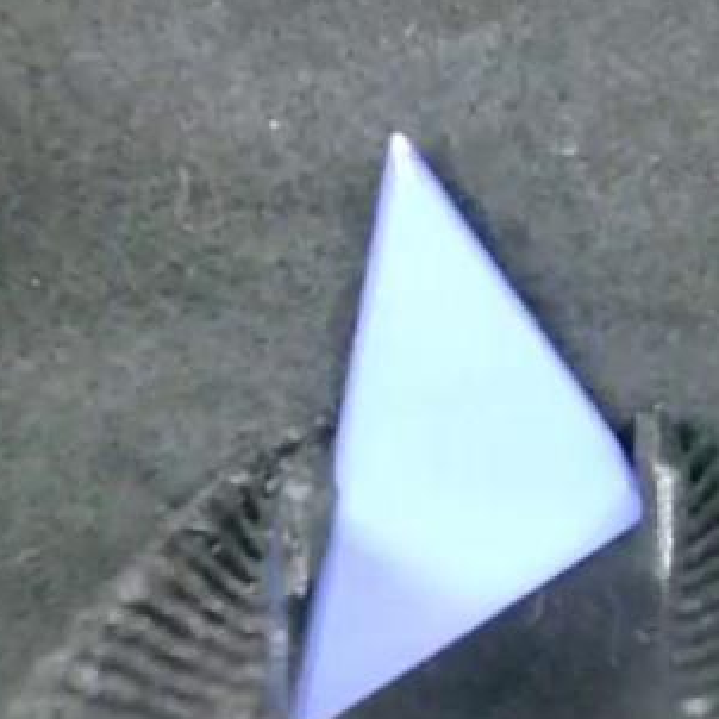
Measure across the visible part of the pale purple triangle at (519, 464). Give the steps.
True size ~ 3.2 cm
Endpoints: (336, 434), (637, 484)
Apparent size = sqrt((637 - 336)**2 + (484 - 434)**2) = 305 px
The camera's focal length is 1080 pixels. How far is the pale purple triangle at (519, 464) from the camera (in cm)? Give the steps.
Depth = focal length * true size / apparent size = 1080 * 3.2 / 305 = 11.3 cm
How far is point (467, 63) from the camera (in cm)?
11.2
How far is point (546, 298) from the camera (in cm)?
11.9
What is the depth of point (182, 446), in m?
0.118
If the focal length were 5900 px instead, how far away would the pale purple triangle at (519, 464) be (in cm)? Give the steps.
Depth = focal length * true size / apparent size = 5900 * 3.2 / 305 = 61.9 cm
